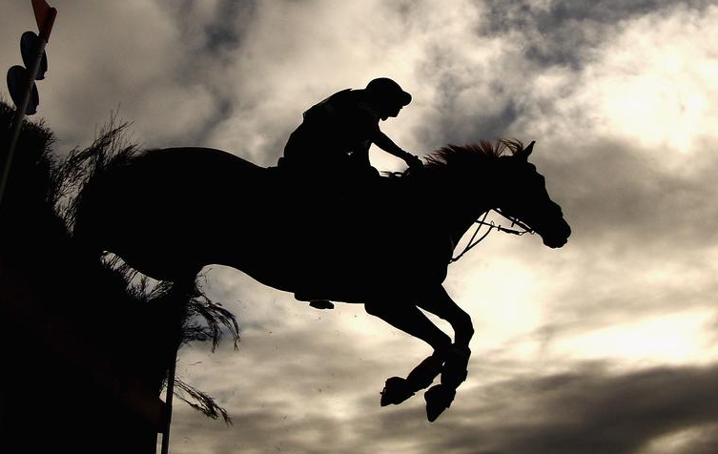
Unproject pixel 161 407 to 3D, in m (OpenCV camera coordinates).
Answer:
(-2.23, 2.04, 9.28)

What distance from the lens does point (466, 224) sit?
23.9 ft

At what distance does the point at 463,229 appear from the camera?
7290 millimetres

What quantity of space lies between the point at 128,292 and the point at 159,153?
2655mm

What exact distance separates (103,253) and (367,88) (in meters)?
2.55

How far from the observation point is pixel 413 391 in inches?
259

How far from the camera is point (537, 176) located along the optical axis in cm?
767

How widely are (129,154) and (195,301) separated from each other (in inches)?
85.2

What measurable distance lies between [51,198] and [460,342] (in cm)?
382

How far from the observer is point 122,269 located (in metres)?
8.37

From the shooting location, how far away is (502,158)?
7600 millimetres

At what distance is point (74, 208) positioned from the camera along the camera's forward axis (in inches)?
280

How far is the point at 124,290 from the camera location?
27.2ft

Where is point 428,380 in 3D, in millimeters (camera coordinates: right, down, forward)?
(549, 1210, 6612)

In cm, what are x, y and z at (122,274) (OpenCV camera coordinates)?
(-242, 49, 835)

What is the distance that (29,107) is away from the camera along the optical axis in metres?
6.48
